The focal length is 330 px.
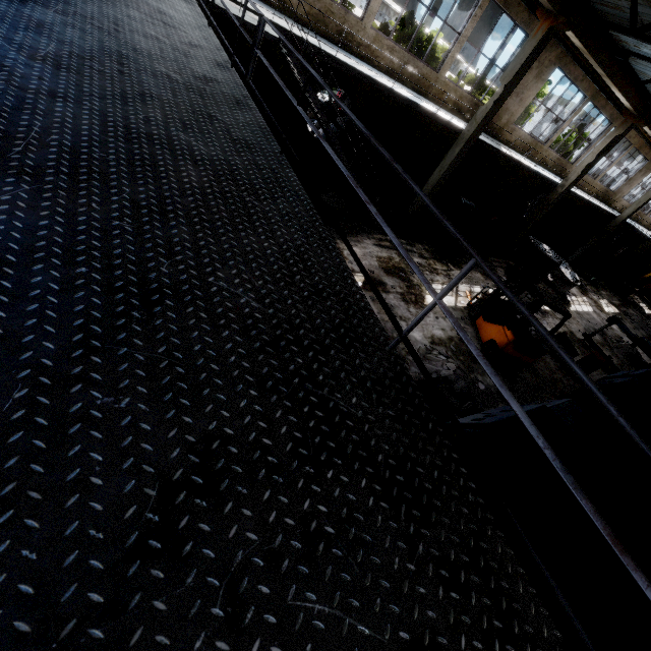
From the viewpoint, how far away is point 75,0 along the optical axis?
3.06 m

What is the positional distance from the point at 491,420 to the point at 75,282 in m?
6.05

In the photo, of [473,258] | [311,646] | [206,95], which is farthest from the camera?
[206,95]

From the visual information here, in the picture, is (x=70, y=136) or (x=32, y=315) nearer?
(x=32, y=315)

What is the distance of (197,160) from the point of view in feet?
7.19

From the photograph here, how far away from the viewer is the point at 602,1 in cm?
1262

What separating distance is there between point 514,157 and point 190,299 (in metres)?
18.5

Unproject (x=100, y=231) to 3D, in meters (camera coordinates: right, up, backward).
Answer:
(-0.99, 0.41, -1.43)

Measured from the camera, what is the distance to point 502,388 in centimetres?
131

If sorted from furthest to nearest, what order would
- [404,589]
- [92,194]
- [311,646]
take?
[92,194] → [404,589] → [311,646]

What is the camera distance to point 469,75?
108ft

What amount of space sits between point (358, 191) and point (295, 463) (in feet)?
5.21

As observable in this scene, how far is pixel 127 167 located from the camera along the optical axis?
1.80 metres

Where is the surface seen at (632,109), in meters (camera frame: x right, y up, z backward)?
(13.97, 9.85, -14.83)

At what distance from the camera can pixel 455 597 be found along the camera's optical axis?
1104 millimetres

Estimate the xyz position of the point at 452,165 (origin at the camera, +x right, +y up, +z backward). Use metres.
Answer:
(5.22, 6.60, -13.41)

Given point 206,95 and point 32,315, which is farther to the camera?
point 206,95

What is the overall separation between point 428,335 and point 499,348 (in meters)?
2.21

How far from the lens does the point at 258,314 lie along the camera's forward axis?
154 centimetres

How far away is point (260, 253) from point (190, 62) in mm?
2993

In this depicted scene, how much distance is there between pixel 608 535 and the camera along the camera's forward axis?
1.03m

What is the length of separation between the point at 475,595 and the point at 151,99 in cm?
349

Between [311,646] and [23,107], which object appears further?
[23,107]
